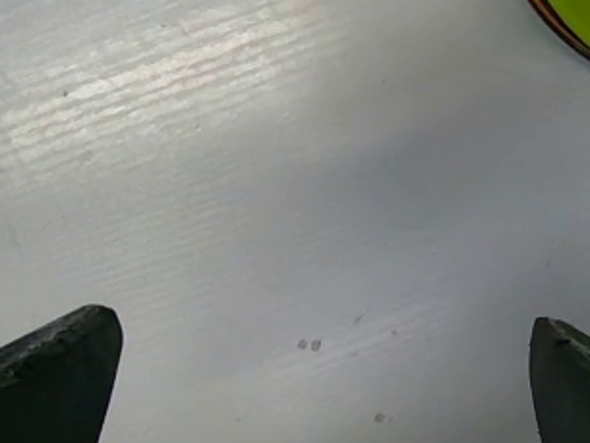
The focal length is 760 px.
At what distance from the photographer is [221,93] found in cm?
26.8

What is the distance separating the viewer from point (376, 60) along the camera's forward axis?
263mm

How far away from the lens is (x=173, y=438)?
29.6cm

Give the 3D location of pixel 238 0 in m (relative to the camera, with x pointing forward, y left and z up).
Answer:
(0.262, 0.018, 0.075)

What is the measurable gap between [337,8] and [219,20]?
4.0 cm

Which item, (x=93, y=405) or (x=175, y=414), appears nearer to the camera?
(x=93, y=405)

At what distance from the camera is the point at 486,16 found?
258mm

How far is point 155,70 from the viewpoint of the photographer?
0.880ft

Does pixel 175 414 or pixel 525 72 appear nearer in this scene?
pixel 525 72

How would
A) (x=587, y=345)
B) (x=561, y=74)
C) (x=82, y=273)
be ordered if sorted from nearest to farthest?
(x=587, y=345), (x=561, y=74), (x=82, y=273)

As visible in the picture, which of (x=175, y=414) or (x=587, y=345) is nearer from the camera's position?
(x=587, y=345)

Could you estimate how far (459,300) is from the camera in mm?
279

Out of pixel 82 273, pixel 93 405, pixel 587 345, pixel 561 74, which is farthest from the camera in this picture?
pixel 82 273

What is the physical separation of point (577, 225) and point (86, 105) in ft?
0.59

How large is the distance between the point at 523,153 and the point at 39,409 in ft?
0.65

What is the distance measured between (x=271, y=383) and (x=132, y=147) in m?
0.10

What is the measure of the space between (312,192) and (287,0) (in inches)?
2.61

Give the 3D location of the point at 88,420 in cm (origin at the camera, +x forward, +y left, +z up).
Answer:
(13.9, 3.7, -3.6)

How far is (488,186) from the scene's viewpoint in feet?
0.88

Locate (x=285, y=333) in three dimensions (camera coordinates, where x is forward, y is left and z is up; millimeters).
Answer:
(285, 3, -42)

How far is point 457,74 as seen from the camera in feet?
0.86

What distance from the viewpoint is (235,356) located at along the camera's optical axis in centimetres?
28.8

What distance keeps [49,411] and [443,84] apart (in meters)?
0.19
